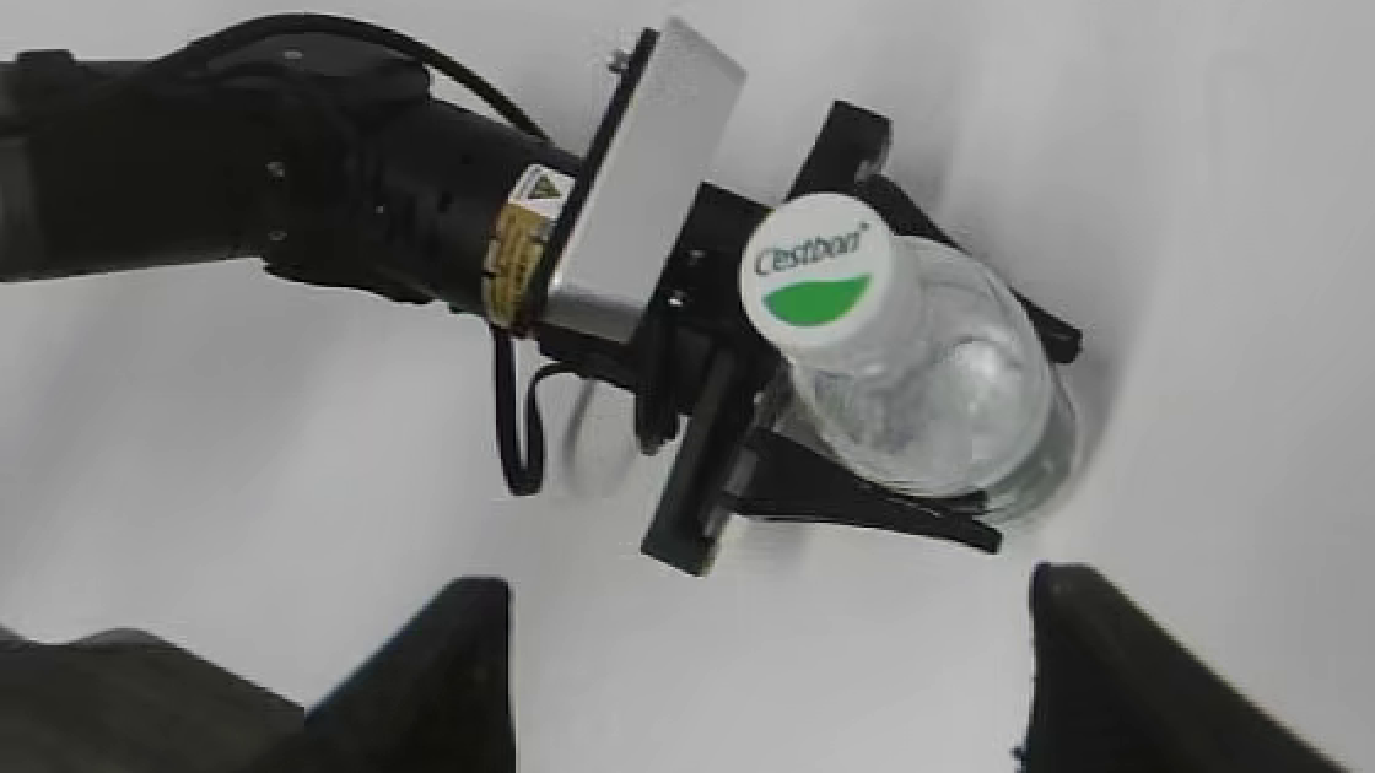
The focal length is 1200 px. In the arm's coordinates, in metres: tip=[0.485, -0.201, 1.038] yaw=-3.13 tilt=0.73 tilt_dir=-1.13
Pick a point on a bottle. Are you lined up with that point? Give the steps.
Bottle: at (936, 396)
Spot straight below the gripper: (1064, 680)
Gap right in the image ≈ -0.009 m
Gap up in the image ≈ 0.060 m
Image right, in the arm's axes = (cos(yaw), sin(yaw)) = (cos(-3.13), sin(-3.13)) = (-1.000, -0.012)
Image up, in the arm's axes = (-sin(yaw), cos(yaw)) = (0.012, -1.000)
Move = gap right * image right + gap up * image up = -0.009 * (-1.000, -0.012) + 0.060 * (0.012, -1.000) = (0.010, -0.060) m
Goal = tip + move = (0.485, -0.201) + (0.010, -0.060) = (0.495, -0.261) m
Length of the move = sqrt(0.010^2 + (-0.060)^2) = 0.061 m
Lined up (within 0.02 m)? 0.061 >= 0.02, so no
